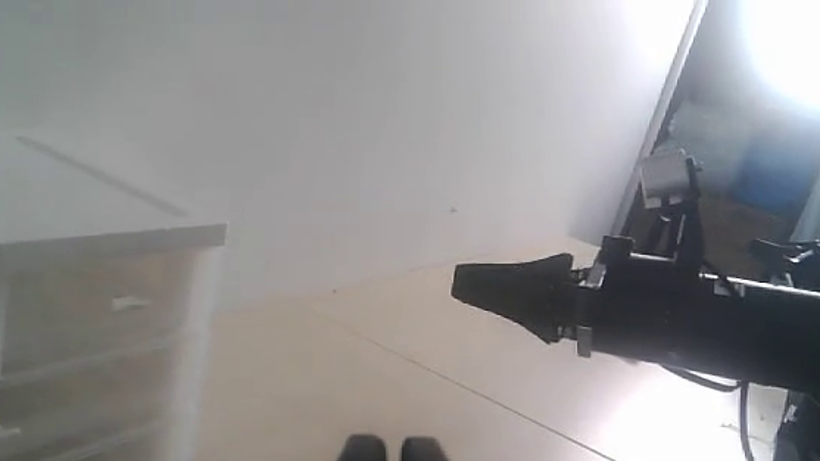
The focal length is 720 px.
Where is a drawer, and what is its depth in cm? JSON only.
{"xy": [90, 308], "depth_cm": 46.4}
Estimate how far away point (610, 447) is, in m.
0.796
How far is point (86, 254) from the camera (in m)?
0.441
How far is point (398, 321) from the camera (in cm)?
103.0
